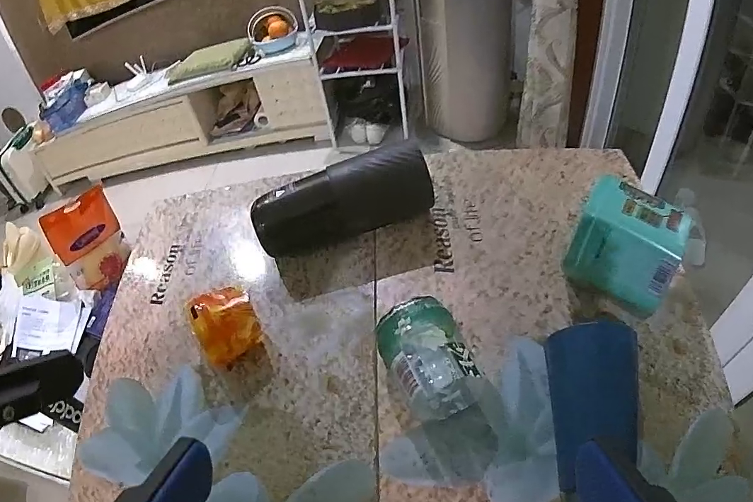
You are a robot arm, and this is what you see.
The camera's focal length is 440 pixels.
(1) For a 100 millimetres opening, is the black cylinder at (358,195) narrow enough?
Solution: Yes.
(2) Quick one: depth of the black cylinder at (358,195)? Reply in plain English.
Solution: I'd estimate 392 millimetres.
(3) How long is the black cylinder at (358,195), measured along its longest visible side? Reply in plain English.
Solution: Roughly 174 millimetres at its longest.
